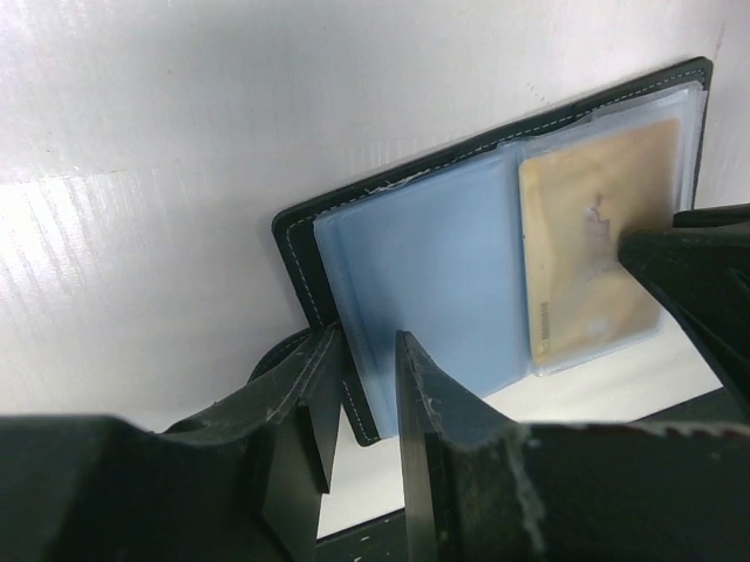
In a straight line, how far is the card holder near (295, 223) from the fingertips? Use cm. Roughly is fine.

It measures 4 centimeters.

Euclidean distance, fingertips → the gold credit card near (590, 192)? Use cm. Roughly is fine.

That's about 9 centimeters.

